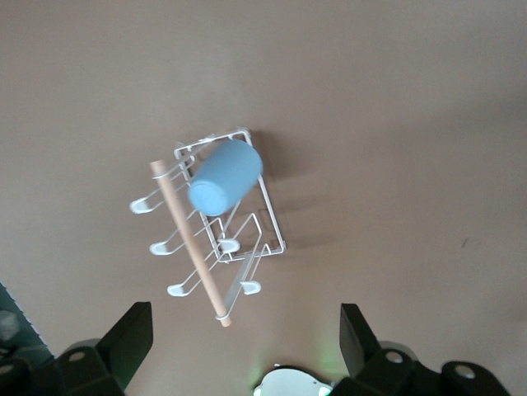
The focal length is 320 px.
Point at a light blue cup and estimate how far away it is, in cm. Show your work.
Pixel: (225, 177)
Edge pixels: (205, 160), (244, 196)
Span in pixels = √((244 - 205)² + (196 - 160)²) = 53 px
Actual span ≈ 6.8 cm
Depth = focal length × actual span / span in pixels = 320 × 6.8 / 53 = 41.1 cm
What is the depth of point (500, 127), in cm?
43.9
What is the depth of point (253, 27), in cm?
45.2
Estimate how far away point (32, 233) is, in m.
0.707
